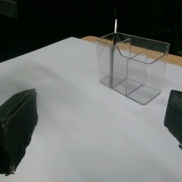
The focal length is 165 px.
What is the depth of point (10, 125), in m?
0.069
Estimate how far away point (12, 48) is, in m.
1.206
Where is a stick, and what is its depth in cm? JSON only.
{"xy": [113, 47], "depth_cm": 29.8}
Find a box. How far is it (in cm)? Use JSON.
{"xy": [132, 66], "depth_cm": 28.1}
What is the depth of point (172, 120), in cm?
8.4
